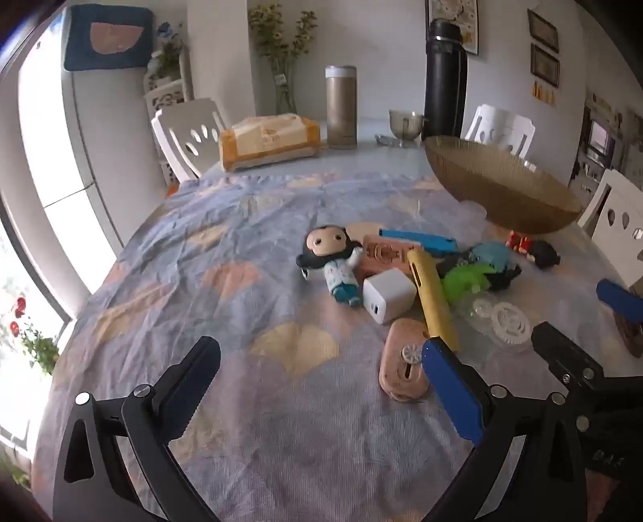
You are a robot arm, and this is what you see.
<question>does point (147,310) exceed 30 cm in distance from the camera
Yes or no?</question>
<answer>no</answer>
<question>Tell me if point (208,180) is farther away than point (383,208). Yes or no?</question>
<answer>yes</answer>
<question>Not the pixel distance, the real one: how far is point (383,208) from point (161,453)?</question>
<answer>30.0 cm</answer>
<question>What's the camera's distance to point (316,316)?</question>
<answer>17.4 cm</answer>
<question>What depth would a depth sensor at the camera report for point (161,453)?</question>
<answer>3.9 cm</answer>
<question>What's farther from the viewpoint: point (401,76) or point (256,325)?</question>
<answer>point (401,76)</answer>
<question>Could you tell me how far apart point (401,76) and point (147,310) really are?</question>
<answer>114.0 cm</answer>
